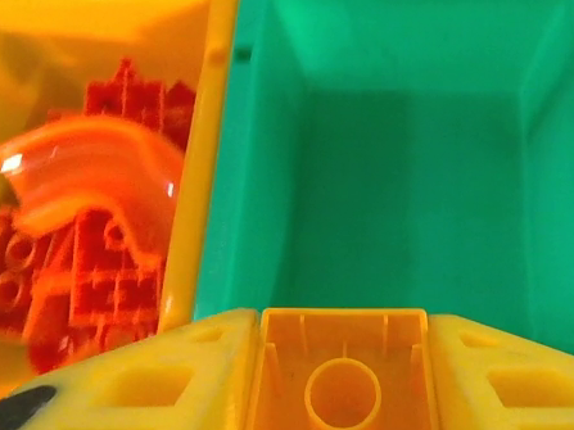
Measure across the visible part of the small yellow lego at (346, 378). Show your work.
True size ≈ 2.9 cm
Edges: (254, 378), (432, 378)
Size in the image = 432 − 254 = 178 px
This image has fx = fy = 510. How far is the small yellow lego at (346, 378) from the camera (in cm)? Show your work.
Depth = focal length × true size / size in the image = 510 × 2.9 / 178 = 8.3 cm
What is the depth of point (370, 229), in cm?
22.1
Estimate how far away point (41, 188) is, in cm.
18.8
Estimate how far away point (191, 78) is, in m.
0.24
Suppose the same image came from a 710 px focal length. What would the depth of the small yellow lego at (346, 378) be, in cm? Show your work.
Depth = focal length × true size / size in the image = 710 × 2.9 / 178 = 11.6 cm
